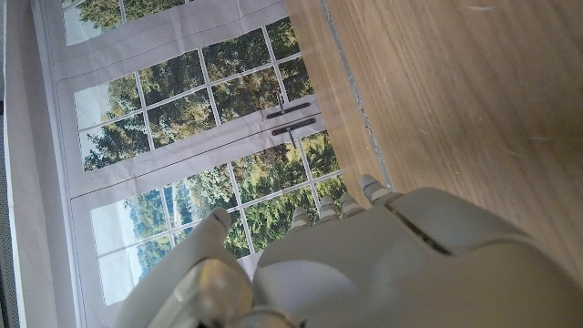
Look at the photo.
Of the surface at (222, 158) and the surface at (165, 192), the surface at (222, 158) is lower.
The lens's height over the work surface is 4.7 inches.
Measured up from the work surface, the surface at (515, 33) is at 0.0 inches.
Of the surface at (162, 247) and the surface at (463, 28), the surface at (162, 247) is higher.
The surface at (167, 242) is 19.3 inches above the work surface.
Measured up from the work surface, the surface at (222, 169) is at 11.8 inches.
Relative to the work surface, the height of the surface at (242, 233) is 11.5 inches.
